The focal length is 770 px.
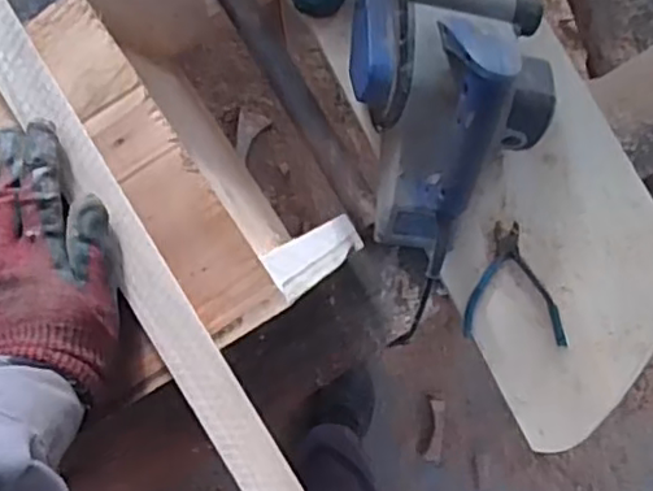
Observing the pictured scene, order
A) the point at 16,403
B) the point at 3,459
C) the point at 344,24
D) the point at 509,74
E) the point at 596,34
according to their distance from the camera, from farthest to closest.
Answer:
the point at 596,34 → the point at 344,24 → the point at 509,74 → the point at 16,403 → the point at 3,459

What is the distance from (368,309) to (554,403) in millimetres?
210

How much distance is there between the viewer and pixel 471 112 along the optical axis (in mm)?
646

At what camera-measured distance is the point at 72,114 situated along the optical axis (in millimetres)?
507

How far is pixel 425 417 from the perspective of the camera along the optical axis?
128.0 centimetres

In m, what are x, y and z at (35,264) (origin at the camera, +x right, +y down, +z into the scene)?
(-0.175, 0.012, 0.462)

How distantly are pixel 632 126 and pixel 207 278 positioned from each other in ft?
1.77

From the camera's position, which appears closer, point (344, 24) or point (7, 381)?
point (7, 381)

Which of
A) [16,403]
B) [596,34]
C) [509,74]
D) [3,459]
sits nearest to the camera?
[3,459]

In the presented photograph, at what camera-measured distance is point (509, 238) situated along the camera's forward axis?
0.78 meters

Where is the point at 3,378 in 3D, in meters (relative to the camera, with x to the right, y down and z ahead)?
(-0.183, 0.076, 0.430)

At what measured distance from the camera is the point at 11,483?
0.35 meters

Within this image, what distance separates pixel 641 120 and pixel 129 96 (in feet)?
1.86

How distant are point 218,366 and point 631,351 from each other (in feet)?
1.57

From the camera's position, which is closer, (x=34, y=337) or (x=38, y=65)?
(x=34, y=337)

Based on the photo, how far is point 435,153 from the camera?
29.13 inches

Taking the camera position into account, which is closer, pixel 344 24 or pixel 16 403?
pixel 16 403

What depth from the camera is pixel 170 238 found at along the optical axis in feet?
1.68

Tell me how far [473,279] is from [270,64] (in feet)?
0.97

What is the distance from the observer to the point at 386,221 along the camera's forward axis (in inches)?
29.44

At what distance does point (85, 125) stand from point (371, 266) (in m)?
0.35

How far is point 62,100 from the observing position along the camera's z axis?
0.51 m

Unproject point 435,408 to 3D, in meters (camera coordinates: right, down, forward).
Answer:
(0.184, 0.275, 1.283)
